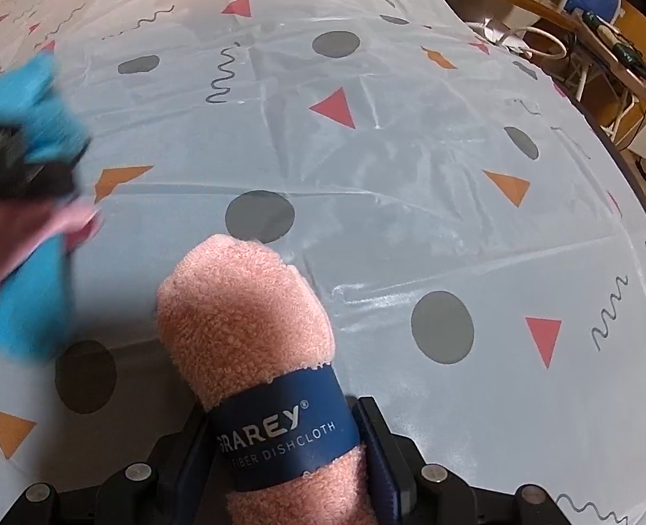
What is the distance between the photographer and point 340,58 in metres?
0.197

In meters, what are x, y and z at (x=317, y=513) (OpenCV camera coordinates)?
(0.000, 0.063, 0.073)

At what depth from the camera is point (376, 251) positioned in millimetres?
152

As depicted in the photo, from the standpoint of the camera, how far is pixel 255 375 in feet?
0.288

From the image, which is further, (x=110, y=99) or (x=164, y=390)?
(x=110, y=99)

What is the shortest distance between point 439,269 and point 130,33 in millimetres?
288

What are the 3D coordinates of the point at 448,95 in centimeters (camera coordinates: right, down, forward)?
(9.0, -12.0, 21.8)

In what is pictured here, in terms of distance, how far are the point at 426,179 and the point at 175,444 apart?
6.50 inches

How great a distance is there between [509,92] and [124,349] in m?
0.324

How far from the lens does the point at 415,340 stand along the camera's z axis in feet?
0.447

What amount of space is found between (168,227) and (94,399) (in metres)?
0.081

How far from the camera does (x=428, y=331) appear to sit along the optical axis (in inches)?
5.47

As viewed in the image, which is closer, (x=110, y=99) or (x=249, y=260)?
(x=249, y=260)

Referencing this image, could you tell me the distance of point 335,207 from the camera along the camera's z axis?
160 mm

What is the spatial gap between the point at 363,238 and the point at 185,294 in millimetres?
83

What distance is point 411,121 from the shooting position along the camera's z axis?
0.196m

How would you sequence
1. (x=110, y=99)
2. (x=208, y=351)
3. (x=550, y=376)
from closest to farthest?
1. (x=208, y=351)
2. (x=550, y=376)
3. (x=110, y=99)

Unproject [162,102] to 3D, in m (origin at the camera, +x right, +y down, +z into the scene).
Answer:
(-0.093, -0.101, 0.181)

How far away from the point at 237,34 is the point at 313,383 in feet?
0.777

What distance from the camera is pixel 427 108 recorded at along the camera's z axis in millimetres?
205

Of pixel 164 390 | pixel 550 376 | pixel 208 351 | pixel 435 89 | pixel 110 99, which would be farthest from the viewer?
pixel 435 89

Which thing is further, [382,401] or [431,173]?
[431,173]

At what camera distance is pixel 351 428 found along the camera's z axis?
0.091 meters
